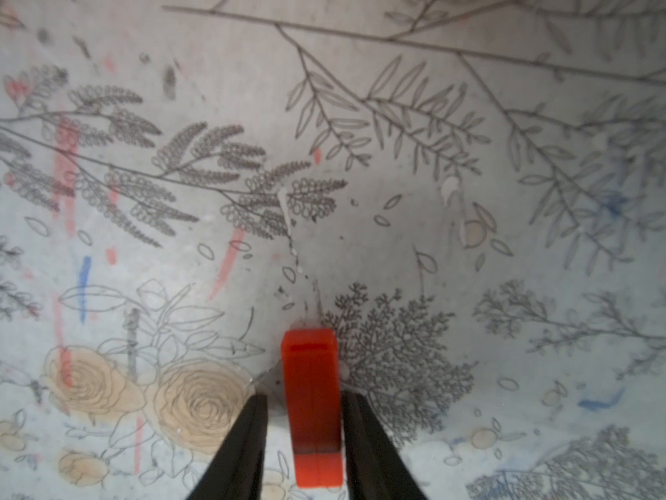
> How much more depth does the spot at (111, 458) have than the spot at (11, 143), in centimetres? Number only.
3.2
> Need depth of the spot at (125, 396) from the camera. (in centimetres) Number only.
9.0
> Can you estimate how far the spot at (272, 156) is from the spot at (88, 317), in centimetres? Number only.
7.6
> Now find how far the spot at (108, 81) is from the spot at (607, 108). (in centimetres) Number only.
12.5
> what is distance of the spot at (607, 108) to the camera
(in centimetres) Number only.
7.7
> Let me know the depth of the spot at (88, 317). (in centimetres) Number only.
8.1
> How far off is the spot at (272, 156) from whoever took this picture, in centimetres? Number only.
7.3
